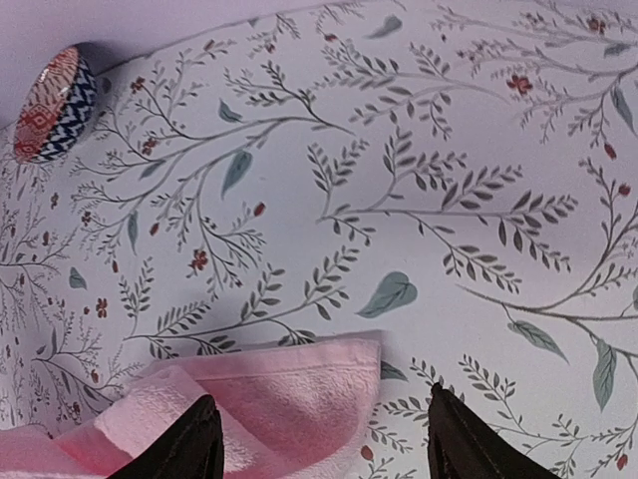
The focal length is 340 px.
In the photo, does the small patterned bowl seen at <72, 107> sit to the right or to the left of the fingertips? left
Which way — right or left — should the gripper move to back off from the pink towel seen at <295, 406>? right
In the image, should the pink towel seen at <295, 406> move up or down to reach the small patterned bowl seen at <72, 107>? up
